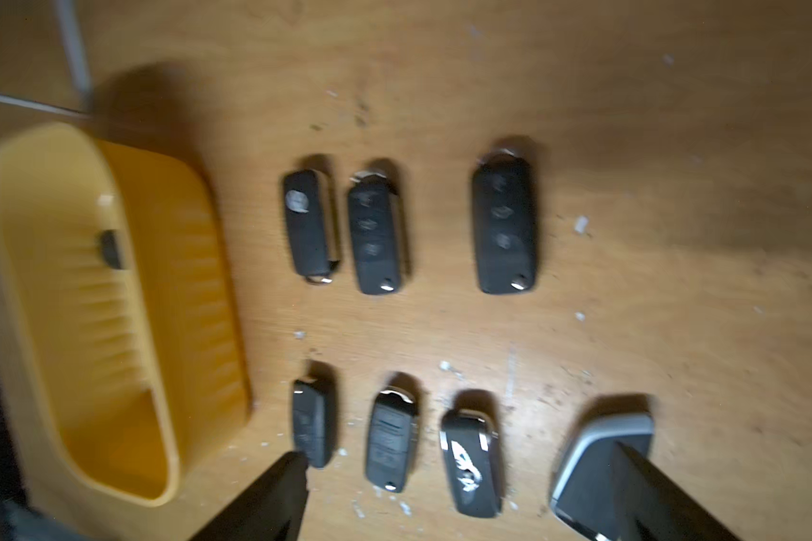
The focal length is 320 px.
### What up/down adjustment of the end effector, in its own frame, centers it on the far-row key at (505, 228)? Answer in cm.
4.0 cm up

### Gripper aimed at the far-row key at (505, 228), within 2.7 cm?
no

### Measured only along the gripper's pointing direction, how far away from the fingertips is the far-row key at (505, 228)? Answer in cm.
approximately 9.2 cm

